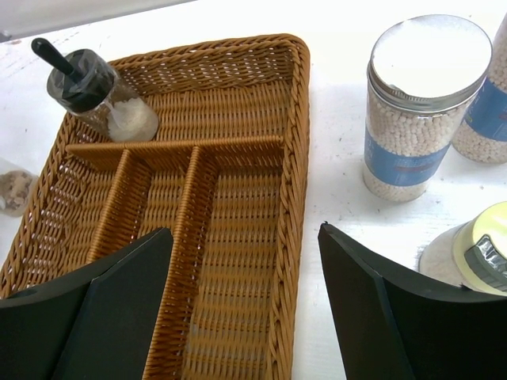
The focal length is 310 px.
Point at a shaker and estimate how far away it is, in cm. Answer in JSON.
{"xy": [87, 86], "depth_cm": 29.9}
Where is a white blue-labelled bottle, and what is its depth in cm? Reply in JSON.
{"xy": [479, 138], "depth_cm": 25.0}
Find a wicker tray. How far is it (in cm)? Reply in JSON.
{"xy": [219, 178], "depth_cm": 34.0}
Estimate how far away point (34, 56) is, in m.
0.575
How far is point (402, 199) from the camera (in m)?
0.275
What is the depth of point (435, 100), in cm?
15.6
